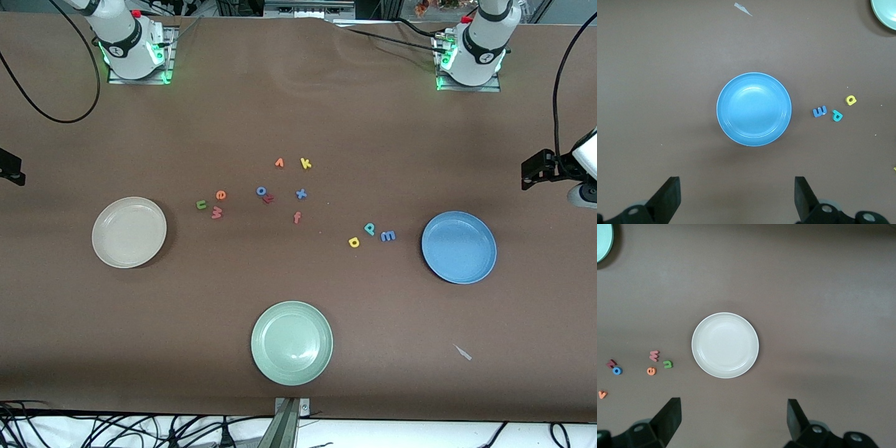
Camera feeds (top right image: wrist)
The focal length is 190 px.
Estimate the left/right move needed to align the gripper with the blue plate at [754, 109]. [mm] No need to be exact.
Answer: right: 20
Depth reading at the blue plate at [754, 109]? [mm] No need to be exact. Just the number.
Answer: 529
